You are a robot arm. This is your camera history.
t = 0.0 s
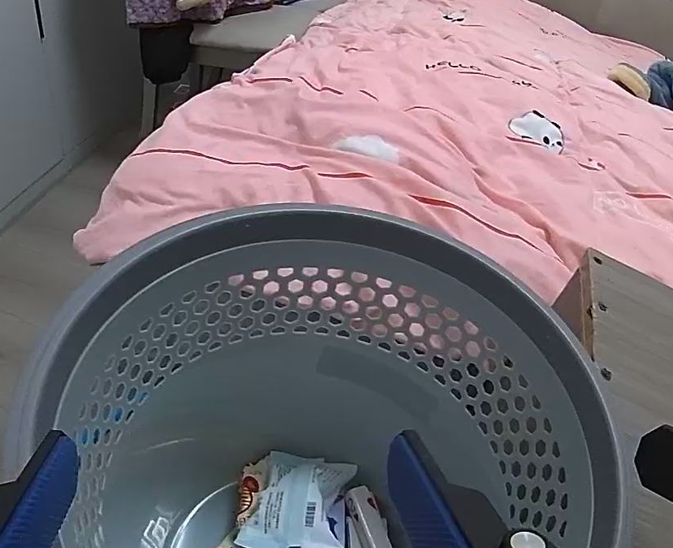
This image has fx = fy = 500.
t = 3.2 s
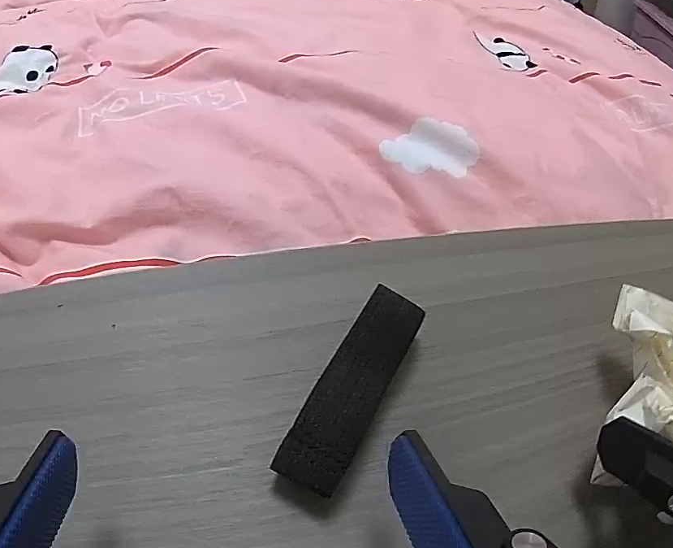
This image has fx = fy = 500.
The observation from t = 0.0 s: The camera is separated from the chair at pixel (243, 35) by 111.4 centimetres.
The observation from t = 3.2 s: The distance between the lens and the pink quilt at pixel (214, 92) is 40.7 centimetres.
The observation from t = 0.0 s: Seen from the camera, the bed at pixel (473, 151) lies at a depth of 58.2 centimetres.
